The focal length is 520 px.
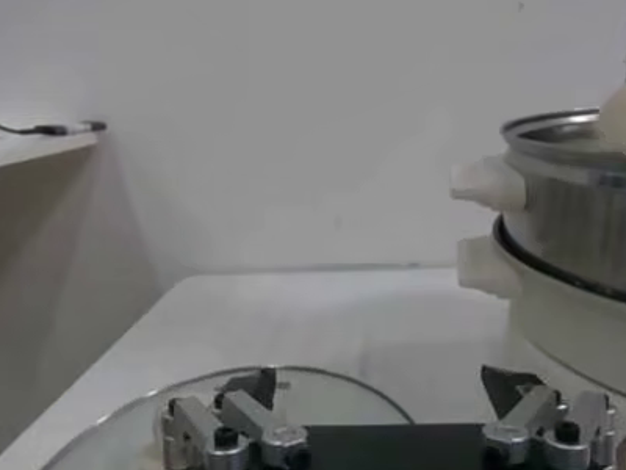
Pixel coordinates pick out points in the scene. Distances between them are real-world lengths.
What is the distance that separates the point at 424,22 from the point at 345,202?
246 mm

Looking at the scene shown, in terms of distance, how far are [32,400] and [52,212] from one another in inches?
13.38

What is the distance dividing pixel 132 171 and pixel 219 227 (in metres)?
0.142

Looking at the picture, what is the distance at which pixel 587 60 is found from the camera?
598 mm

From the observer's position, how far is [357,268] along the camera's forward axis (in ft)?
2.375

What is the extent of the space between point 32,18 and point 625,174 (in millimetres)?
735

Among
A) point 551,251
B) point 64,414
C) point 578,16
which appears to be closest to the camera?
point 551,251

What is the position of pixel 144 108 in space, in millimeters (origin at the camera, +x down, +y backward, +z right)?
(-167, -711, -223)

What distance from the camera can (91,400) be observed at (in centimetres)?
47.9

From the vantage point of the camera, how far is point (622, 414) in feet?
0.862

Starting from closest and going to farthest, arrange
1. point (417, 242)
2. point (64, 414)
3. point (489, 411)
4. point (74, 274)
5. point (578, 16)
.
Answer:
point (489, 411), point (64, 414), point (578, 16), point (417, 242), point (74, 274)

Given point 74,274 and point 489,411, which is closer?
point 489,411

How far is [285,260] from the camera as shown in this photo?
29.25 inches

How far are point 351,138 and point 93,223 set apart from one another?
39.5 cm

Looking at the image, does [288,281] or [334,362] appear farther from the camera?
[288,281]

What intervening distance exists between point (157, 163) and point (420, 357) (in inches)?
17.86

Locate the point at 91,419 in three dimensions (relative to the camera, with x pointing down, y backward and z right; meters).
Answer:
(0.158, -0.450, -0.190)

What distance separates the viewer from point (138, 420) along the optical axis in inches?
17.23

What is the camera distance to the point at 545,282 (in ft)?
0.936

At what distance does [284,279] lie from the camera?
0.711m

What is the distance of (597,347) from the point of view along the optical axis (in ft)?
0.880

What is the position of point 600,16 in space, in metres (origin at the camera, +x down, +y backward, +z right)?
(-0.254, -0.579, 0.334)

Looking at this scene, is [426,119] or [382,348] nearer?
[382,348]
